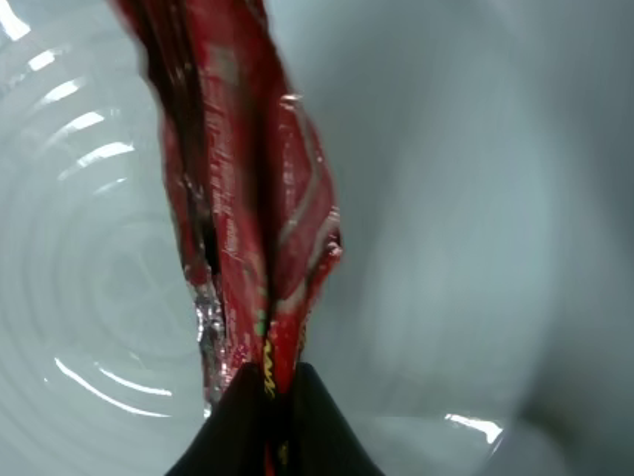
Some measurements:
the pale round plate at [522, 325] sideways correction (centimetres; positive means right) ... +4.6
